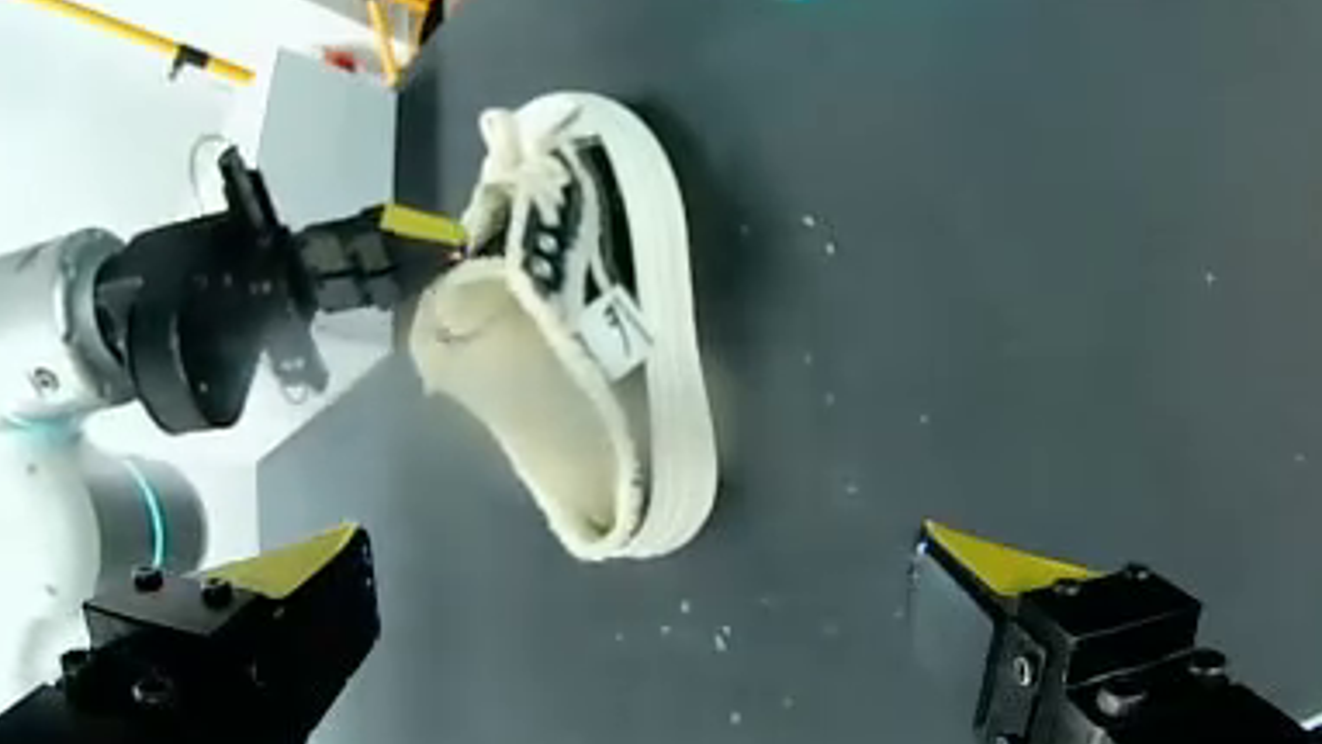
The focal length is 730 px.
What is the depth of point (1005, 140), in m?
0.27
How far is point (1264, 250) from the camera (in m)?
0.19
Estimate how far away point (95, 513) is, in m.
0.30
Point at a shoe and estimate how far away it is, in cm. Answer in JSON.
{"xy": [555, 330], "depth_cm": 31.2}
